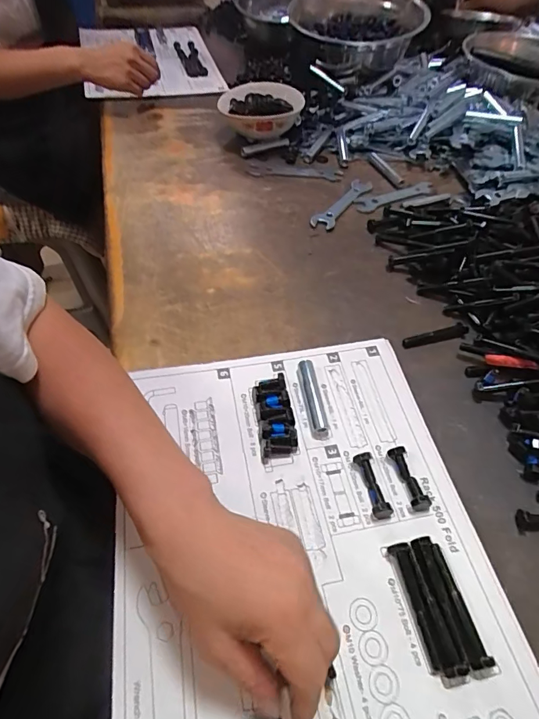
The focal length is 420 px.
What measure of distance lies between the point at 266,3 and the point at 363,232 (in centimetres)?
73.2

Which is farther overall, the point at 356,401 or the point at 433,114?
the point at 433,114

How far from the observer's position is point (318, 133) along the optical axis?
2.505 feet

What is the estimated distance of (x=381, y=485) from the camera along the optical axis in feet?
1.199

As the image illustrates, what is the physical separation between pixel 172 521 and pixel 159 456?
0.046 m

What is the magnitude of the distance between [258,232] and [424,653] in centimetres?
51.1

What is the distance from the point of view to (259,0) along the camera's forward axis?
1012 millimetres

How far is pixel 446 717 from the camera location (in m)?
0.273

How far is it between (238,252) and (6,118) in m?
0.652

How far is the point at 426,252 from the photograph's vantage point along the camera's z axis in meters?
0.561

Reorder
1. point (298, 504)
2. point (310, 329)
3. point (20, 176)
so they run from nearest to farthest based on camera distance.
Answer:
point (298, 504) → point (310, 329) → point (20, 176)

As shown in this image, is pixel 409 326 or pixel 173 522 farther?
pixel 409 326

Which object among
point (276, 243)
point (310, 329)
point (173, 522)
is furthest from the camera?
point (276, 243)

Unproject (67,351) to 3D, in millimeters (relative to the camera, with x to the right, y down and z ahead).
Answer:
(-150, -6, 316)

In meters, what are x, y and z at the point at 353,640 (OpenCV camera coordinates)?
(0.058, 0.195, 0.296)

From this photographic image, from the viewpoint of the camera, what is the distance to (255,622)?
22.7cm

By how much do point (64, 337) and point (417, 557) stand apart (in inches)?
12.44

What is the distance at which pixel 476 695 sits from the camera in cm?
28.1

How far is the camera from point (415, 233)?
0.598 m

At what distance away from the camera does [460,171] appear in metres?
0.732

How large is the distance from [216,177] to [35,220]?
1.986ft

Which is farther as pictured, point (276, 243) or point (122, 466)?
point (276, 243)

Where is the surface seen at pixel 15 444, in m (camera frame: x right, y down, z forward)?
(-0.154, 0.051, 0.257)
